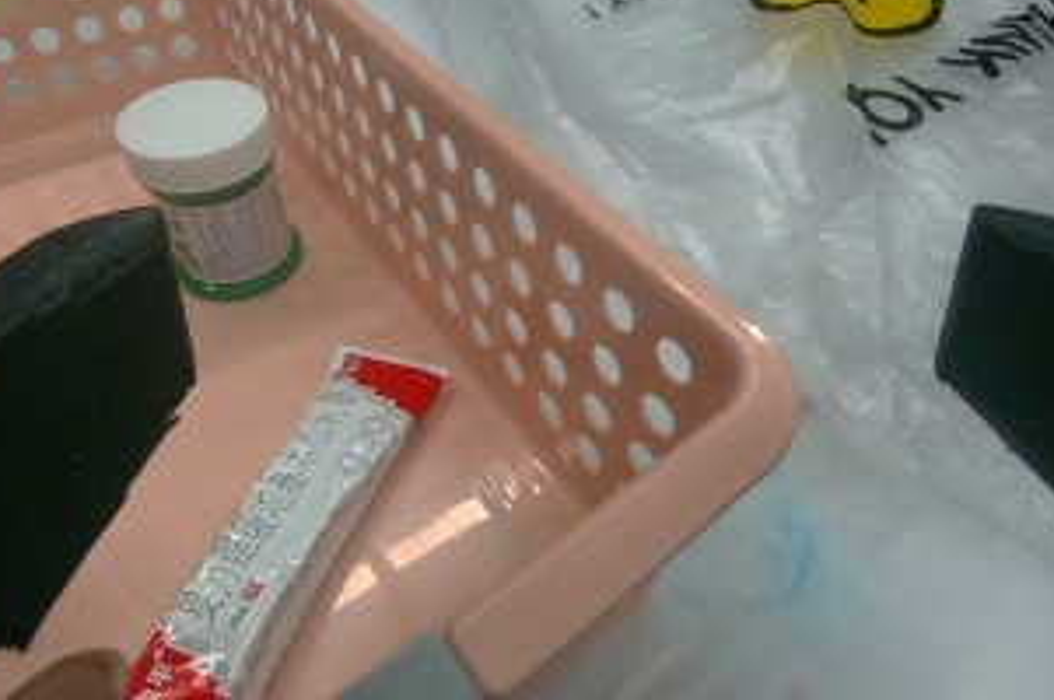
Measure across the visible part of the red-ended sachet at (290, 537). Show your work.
Actual span ~ 2.4 cm
Edges: (243, 507), (331, 564)
Span in the image = sqrt((331 - 243)**2 + (564 - 507)**2) = 105 px
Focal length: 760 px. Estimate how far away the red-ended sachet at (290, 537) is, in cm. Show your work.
Distance from the camera = focal length * actual span / span in the image = 760 * 2.4 / 105 = 17.4 cm
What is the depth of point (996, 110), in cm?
31.5
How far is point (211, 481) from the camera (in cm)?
19.1
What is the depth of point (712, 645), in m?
0.17
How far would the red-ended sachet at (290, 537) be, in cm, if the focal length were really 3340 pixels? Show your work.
Distance from the camera = focal length * actual span / span in the image = 3340 * 2.4 / 105 = 76.3 cm
